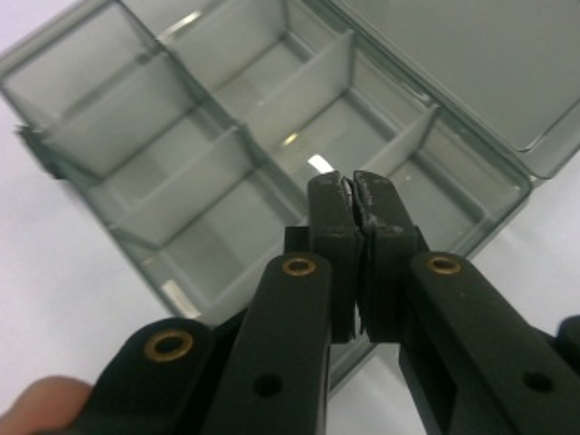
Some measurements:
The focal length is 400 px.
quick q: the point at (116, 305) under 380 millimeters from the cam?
Yes.

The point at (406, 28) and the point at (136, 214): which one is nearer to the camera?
point at (136, 214)

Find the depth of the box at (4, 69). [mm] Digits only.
179

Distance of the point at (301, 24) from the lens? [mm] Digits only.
212

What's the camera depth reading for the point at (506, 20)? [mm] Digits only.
199

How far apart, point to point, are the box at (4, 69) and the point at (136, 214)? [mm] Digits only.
93

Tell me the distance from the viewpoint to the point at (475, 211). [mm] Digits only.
178

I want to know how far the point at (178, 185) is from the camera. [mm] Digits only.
161

